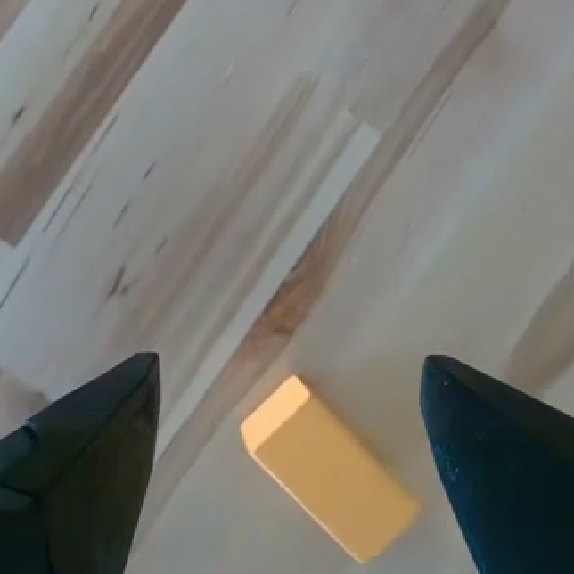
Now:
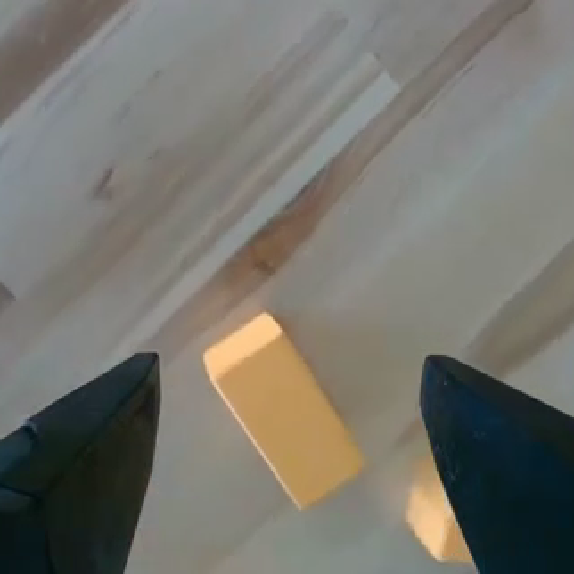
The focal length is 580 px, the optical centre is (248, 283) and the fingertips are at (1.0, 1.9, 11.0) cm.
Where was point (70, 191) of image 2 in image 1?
[87, 296]
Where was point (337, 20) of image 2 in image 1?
[307, 84]
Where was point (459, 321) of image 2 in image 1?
[487, 344]
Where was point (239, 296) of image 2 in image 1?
[264, 364]
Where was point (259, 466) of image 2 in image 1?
[312, 528]
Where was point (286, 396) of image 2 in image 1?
[326, 456]
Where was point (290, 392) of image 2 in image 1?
[331, 452]
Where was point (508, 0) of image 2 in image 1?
[473, 27]
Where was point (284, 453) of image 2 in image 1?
[334, 514]
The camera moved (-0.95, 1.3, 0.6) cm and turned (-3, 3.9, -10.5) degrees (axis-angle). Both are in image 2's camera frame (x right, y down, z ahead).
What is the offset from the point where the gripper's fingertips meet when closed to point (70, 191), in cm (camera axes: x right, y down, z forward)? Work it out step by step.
In image 1: (87, 296)
Lens distortion: small
With the camera's turn undone = (87, 296) rotated by (3, -3.9, 10.5) degrees = (47, 232)
Shift in y = 232 - 191 = 41 px
Pixels from centre = 232 - 283 = -51 px
Depth = (focal length * move down - pixels from centre * move ahead) / shift = (580 * 1.3 - (-51) * 0.6) / 41 = (754 - (-30.6)) / 41 = 784.6 / 41 = 19.1 cm
Right of the camera = (x - centre x) * depth / focal length = (70 - 248) * 19.1 / 580 = -5.9 cm
Down from the camera = (y - centre y) * depth / focal length = (191 - 283) * 19.1 / 580 = -3.0 cm
Offset = (right, down, depth) - fingertips = (-5.9, -3.0, 19.1) - (1.0, 1.9, 11.0) = (-6.9, -4.9, 8.1) cm
Between the fingers? no
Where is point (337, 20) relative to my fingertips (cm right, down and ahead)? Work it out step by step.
In image 1: (307, 84)
Lens distortion: small
With the camera's turn undone = (307, 84) rotated by (3, -3.9, 10.5) degrees = (307, 62)
Shift in y = 62 - 20 = 42 px
Pixels from centre = 62 - 283 = -221 px
Depth = (focal length * move down - pixels from centre * move ahead) / shift = (580 * 1.3 - (-221) * 0.6) / 42 = (754 - (-132.6)) / 42 = 886.6 / 42 = 21.1 cm
Right of the camera = (x - centre x) * depth / focal length = (337 - 248) * 21.1 / 580 = 3.2 cm
Down from the camera = (y - centre y) * depth / focal length = (20 - 283) * 21.1 / 580 = -9.6 cm
Offset = (right, down, depth) - fingertips = (3.2, -9.6, 21.1) - (1.0, 1.9, 11.0) = (2.2, -11.5, 10.1) cm
Between the fingers? no
